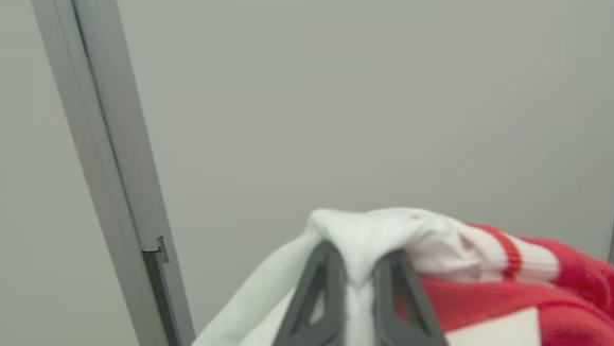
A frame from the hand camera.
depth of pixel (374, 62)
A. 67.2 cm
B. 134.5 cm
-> A.
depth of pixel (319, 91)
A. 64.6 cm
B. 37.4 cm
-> A.
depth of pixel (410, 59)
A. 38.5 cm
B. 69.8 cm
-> B.
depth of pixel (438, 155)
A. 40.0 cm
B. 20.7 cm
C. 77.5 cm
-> C.
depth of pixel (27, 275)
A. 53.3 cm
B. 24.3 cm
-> A.
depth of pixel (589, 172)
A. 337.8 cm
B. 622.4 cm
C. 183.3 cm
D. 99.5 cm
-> D.
